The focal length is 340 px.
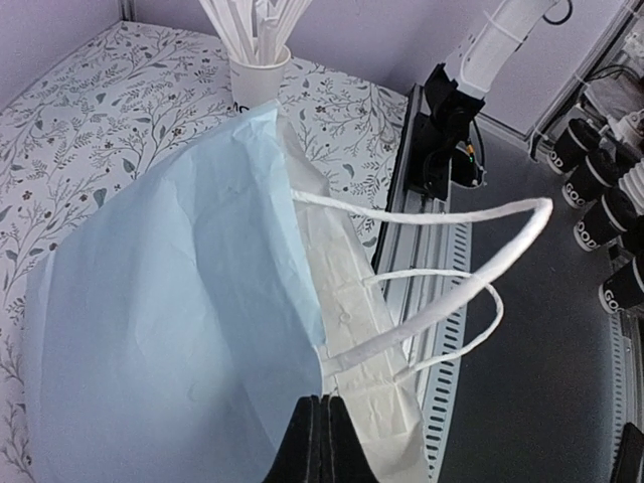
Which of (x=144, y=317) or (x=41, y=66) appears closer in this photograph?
(x=144, y=317)

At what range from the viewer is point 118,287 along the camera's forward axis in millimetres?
156

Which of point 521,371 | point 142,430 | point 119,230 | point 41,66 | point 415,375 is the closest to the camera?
point 142,430

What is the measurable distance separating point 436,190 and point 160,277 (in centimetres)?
43.8

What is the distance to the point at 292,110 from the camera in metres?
0.532

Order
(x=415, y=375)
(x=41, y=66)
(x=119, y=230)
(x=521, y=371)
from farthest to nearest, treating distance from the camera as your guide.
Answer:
(x=41, y=66)
(x=521, y=371)
(x=415, y=375)
(x=119, y=230)

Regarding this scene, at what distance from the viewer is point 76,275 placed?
183 millimetres

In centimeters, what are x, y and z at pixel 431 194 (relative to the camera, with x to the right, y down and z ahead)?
(16.7, -6.2, 48.9)

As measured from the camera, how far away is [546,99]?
576mm

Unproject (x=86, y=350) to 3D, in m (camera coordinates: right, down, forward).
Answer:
(-0.129, 0.063, 0.153)

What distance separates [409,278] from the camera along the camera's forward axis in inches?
16.19

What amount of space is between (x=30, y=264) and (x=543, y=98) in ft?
3.029

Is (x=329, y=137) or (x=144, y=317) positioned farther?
(x=329, y=137)

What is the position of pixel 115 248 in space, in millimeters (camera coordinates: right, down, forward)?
(-115, 6, 170)

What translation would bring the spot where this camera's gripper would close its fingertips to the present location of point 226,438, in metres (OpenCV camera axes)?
(-0.039, 0.032, 0.029)

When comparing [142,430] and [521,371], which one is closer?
[142,430]

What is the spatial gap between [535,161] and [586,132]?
0.134 m

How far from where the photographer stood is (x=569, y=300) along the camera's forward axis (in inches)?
17.75

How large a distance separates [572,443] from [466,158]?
49.1 centimetres

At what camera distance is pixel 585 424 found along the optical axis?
0.343 metres

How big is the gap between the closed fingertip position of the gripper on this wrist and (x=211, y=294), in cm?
7.2

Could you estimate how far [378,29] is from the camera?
590mm

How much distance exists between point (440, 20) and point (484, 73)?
0.862 feet

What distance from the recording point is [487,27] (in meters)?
0.326

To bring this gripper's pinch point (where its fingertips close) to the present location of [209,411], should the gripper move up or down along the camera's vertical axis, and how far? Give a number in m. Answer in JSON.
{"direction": "down", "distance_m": 0.022}

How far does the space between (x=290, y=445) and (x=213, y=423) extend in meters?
0.077

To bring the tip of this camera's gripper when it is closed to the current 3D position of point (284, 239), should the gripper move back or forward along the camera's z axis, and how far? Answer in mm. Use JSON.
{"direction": "forward", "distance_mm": 28}
